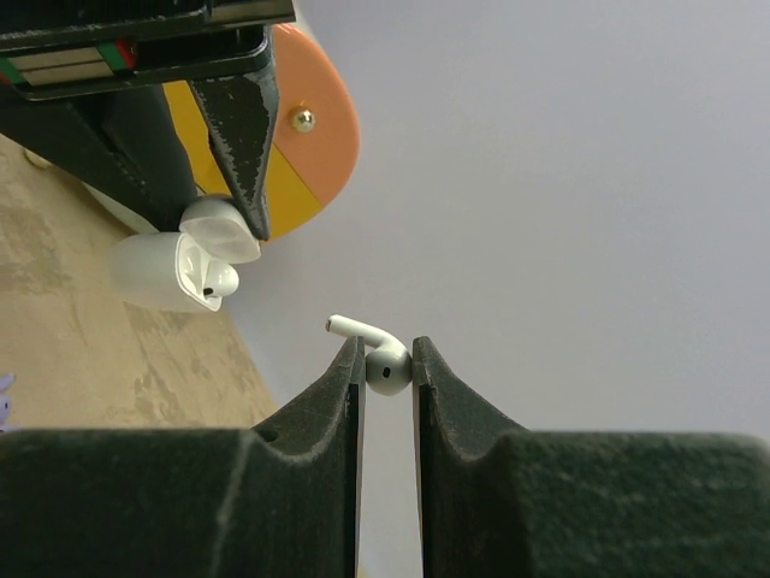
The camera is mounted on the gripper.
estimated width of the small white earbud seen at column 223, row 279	1.3 centimeters
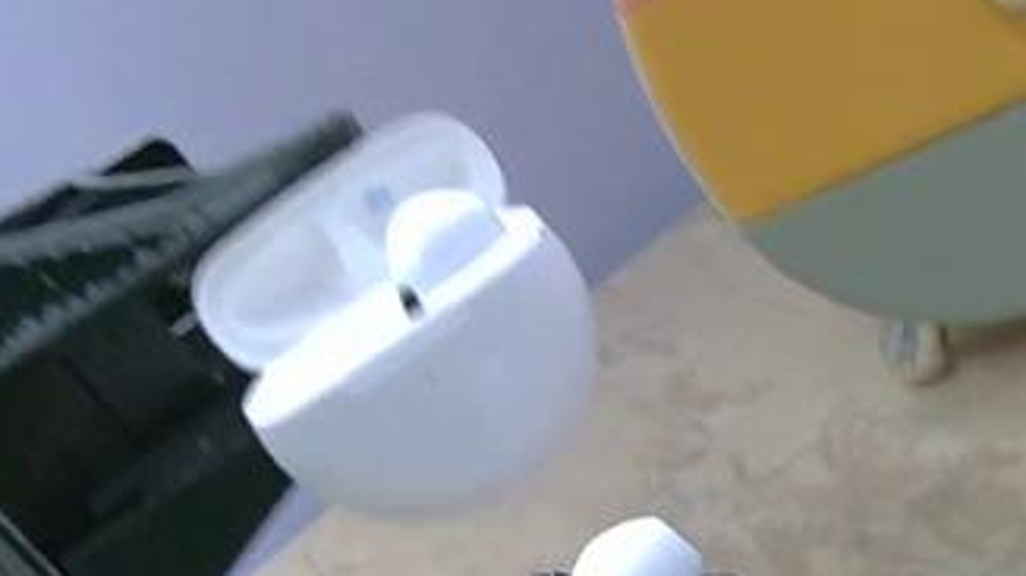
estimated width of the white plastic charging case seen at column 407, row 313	4.8 centimeters
